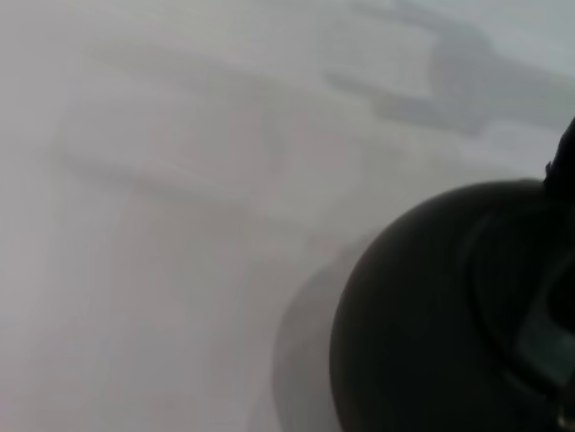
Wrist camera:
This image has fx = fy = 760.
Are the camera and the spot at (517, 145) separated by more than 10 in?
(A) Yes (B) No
A
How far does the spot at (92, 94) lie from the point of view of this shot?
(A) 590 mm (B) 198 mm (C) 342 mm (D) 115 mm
C
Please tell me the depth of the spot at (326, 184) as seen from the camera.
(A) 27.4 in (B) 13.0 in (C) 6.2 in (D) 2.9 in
B
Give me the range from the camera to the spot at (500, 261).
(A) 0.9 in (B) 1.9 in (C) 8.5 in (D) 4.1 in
C
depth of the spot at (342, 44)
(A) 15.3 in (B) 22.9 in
A
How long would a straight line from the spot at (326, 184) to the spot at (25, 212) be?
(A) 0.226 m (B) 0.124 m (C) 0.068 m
B
